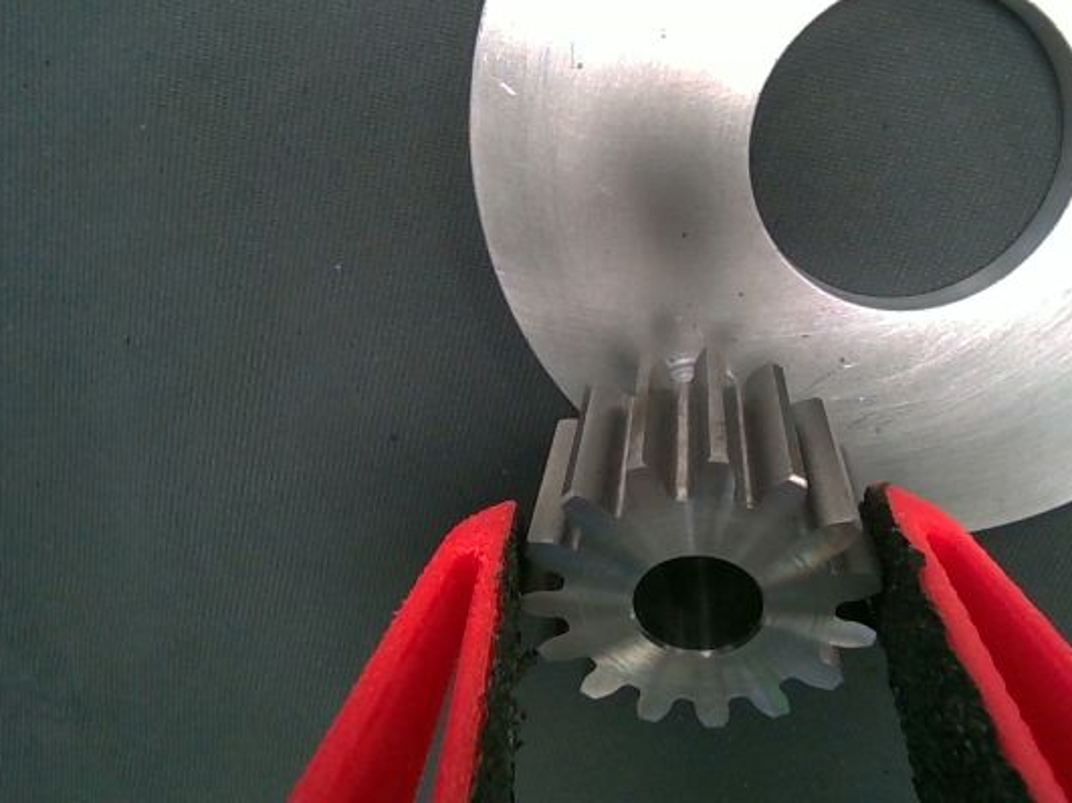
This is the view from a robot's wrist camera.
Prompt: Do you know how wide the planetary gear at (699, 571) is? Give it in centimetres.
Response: 3.8

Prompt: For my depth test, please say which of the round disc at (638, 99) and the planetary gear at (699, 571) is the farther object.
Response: round disc

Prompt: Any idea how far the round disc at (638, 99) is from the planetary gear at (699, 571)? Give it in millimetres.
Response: 68

